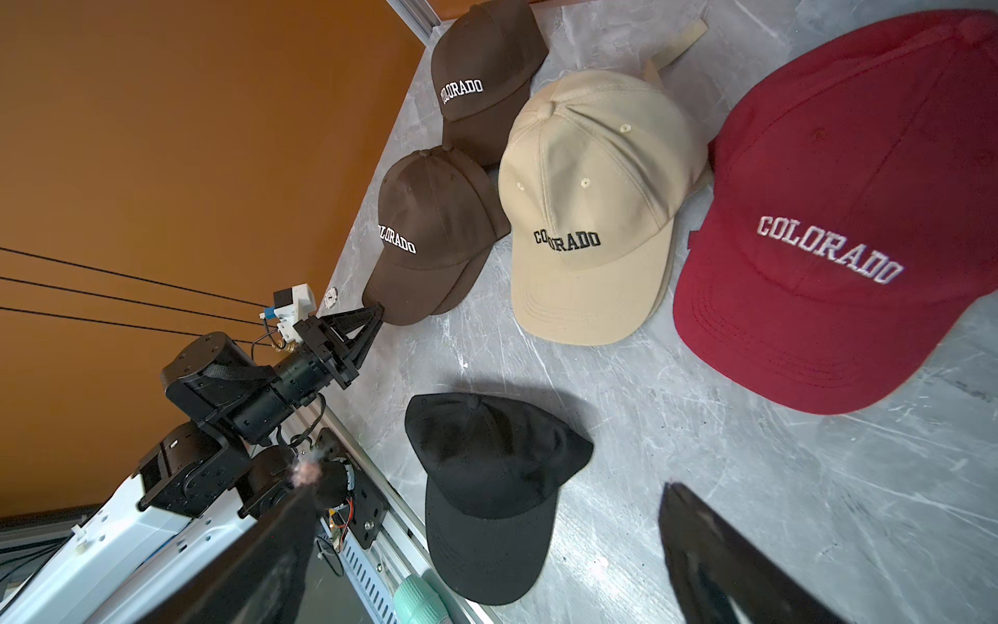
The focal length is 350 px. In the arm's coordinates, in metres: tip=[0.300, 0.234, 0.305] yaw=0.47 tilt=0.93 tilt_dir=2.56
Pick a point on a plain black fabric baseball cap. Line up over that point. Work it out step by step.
Plain black fabric baseball cap: pixel (497, 451)
Spot straight below the gripper: (663, 449)
Offset right in the picture ≈ -0.138 m
Offset up in the picture ≈ -0.004 m
Picture right, in the arm's axes = (cos(yaw), sin(yaw)) = (cos(0.47), sin(0.47)) = (0.892, 0.453)
Picture up, in the arm's axes = (-sin(yaw), cos(yaw)) = (-0.453, 0.892)
Move = offset right * picture right + offset up * picture up = -0.138 * (0.892, 0.453) + (-0.004) * (-0.453, 0.892) = (-0.121, -0.066) m
Goal = tip + move = (0.300, 0.234) + (-0.121, -0.066) = (0.179, 0.168) m
Distance to move = sqrt((-0.121)^2 + (-0.066)^2) = 0.138 m
Lined up already (within 0.02 m)? 0.138 >= 0.02, so no
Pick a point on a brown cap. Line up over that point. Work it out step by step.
Brown cap: pixel (442, 219)
Spot straight below the gripper: (663, 449)
Offset right in the picture ≈ -0.203 m
Offset up in the picture ≈ 0.243 m
Picture right, in the arm's axes = (cos(yaw), sin(yaw)) = (cos(0.47), sin(0.47)) = (0.892, 0.453)
Picture up, in the arm's axes = (-sin(yaw), cos(yaw)) = (-0.453, 0.892)
Move = offset right * picture right + offset up * picture up = -0.203 * (0.892, 0.453) + 0.243 * (-0.453, 0.892) = (-0.291, 0.125) m
Goal = tip + move = (0.300, 0.234) + (-0.291, 0.125) = (0.009, 0.359) m
Distance to move = sqrt((-0.291)^2 + 0.125^2) = 0.317 m
Lined up already (within 0.02 m)? 0.317 >= 0.02, so no
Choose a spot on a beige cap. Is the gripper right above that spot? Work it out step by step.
Beige cap: pixel (604, 159)
Spot straight below the gripper: (663, 449)
Offset right in the picture ≈ -0.001 m
Offset up in the picture ≈ 0.227 m
Picture right, in the arm's axes = (cos(yaw), sin(yaw)) = (cos(0.47), sin(0.47)) = (0.892, 0.453)
Picture up, in the arm's axes = (-sin(yaw), cos(yaw)) = (-0.453, 0.892)
Move = offset right * picture right + offset up * picture up = -0.001 * (0.892, 0.453) + 0.227 * (-0.453, 0.892) = (-0.104, 0.202) m
Goal = tip + move = (0.300, 0.234) + (-0.104, 0.202) = (0.196, 0.436) m
Distance to move = sqrt((-0.104)^2 + 0.202^2) = 0.227 m
Lined up (within 0.02 m)? 0.227 >= 0.02, so no
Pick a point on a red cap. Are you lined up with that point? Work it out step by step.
Red cap: pixel (843, 254)
Spot straight below the gripper: (663, 449)
Offset right in the picture ≈ 0.134 m
Offset up in the picture ≈ 0.117 m
Picture right, in the arm's axes = (cos(yaw), sin(yaw)) = (cos(0.47), sin(0.47)) = (0.892, 0.453)
Picture up, in the arm's axes = (-sin(yaw), cos(yaw)) = (-0.453, 0.892)
Move = offset right * picture right + offset up * picture up = 0.134 * (0.892, 0.453) + 0.117 * (-0.453, 0.892) = (0.067, 0.165) m
Goal = tip + move = (0.300, 0.234) + (0.067, 0.165) = (0.367, 0.399) m
Distance to move = sqrt(0.067^2 + 0.165^2) = 0.178 m
Lined up (within 0.02 m)? 0.178 >= 0.02, so no
